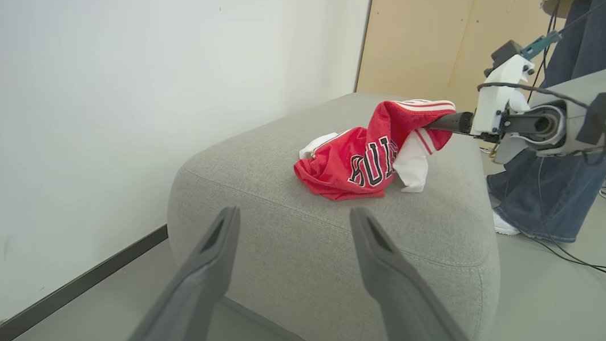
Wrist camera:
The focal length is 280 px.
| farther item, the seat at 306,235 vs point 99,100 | point 99,100 |
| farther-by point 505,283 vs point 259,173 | 292 millimetres |
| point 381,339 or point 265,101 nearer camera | point 381,339 |
